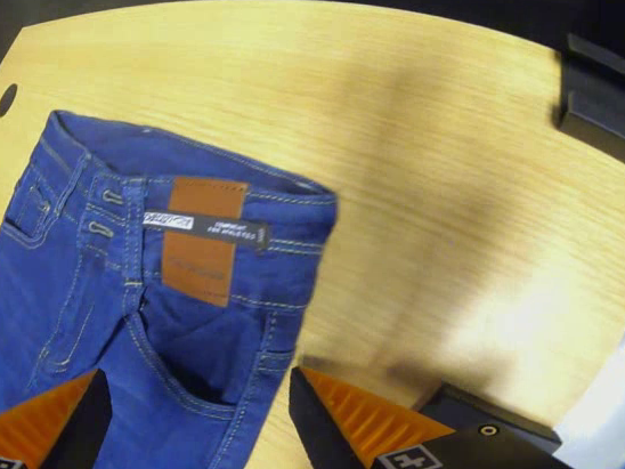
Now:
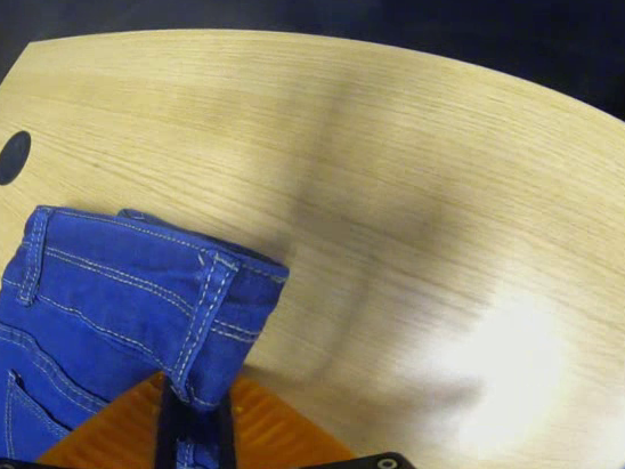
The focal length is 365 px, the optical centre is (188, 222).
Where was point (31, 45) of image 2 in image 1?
[24, 29]
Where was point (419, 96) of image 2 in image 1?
[182, 27]
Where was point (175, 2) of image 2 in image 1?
out of view
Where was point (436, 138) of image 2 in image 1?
[181, 47]
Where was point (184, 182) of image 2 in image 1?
[78, 94]
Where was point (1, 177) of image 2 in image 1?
[2, 114]
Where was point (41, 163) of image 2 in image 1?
[23, 101]
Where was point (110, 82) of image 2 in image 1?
[60, 49]
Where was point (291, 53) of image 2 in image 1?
[136, 19]
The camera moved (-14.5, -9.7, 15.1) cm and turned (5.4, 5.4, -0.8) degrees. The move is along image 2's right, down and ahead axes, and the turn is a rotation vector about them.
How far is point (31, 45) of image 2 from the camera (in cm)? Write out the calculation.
In image 1: (24, 29)
Lens distortion: too large to triangulate
Depth by eye ≈ 40.7 cm
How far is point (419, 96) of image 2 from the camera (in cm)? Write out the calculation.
In image 1: (182, 27)
Lens distortion: too large to triangulate
Depth by eye ≈ 14.5 cm
